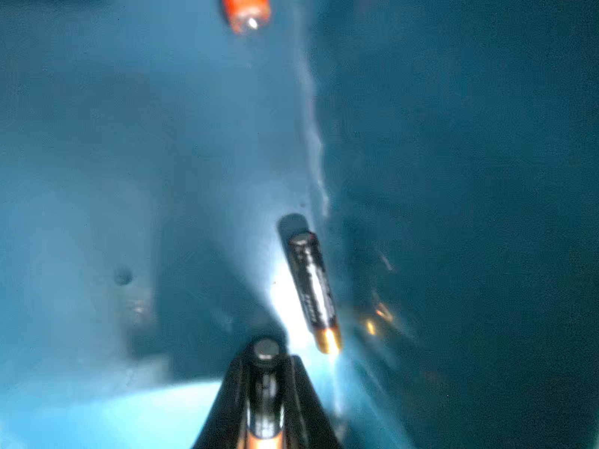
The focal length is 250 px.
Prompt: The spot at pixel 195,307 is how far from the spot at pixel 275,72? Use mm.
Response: Approximately 73 mm.

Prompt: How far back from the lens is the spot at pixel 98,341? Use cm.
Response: Looks like 7.6 cm.

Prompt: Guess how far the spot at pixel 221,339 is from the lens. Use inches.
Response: Estimated at 3.5 in.

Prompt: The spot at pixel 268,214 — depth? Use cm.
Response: Somewhere near 8.2 cm.

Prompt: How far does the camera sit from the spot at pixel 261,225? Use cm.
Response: Somewhere near 8.2 cm.

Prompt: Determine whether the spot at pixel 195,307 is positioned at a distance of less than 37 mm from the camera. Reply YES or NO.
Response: NO

